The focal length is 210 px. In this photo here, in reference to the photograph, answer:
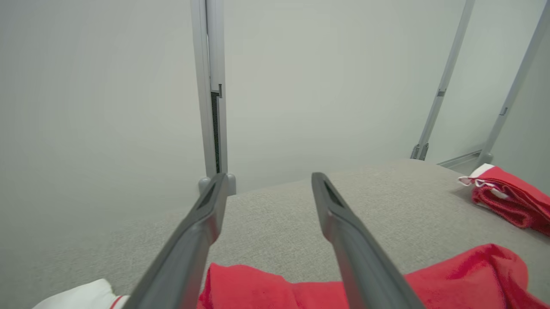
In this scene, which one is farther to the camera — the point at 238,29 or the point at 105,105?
the point at 238,29

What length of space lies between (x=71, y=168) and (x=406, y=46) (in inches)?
42.55

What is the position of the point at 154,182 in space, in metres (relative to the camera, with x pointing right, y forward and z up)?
(-0.330, 0.577, -0.048)

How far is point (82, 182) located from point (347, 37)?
0.830 meters

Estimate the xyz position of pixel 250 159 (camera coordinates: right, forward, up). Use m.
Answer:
(-0.078, 0.681, 0.019)

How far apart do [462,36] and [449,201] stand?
0.890 metres

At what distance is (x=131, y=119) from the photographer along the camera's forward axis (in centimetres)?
48.6

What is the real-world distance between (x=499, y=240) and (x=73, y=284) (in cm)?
51.4

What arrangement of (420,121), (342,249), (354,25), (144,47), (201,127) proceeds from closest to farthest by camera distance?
(342,249) → (144,47) → (201,127) → (354,25) → (420,121)

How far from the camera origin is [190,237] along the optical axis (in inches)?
2.78

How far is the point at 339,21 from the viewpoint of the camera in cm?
60.0

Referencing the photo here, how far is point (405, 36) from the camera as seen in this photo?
2.349ft

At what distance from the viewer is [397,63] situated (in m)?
0.761

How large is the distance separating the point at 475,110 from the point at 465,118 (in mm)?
96

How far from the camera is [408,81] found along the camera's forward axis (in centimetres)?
82.3

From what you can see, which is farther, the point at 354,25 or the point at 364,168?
the point at 354,25

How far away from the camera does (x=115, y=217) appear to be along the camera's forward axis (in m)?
0.564

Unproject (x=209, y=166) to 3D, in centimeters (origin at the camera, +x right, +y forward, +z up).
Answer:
(-19.4, 63.5, -0.3)

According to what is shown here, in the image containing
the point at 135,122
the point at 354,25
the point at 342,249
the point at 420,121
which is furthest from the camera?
the point at 420,121

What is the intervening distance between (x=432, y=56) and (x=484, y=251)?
914mm

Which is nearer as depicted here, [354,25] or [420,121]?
[354,25]

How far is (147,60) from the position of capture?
0.450 meters

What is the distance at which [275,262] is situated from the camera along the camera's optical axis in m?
0.226
